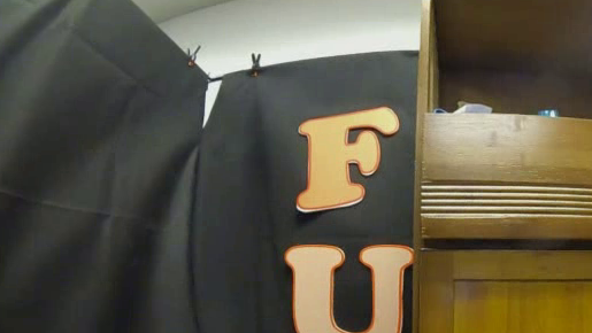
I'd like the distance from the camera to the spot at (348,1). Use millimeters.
1535
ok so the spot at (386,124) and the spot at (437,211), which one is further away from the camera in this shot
spot at (386,124)
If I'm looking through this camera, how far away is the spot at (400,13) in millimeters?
1361
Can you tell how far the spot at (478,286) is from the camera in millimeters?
281
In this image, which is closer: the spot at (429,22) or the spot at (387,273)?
spot at (429,22)
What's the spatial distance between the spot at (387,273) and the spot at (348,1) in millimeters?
1374
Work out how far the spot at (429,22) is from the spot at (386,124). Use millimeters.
477
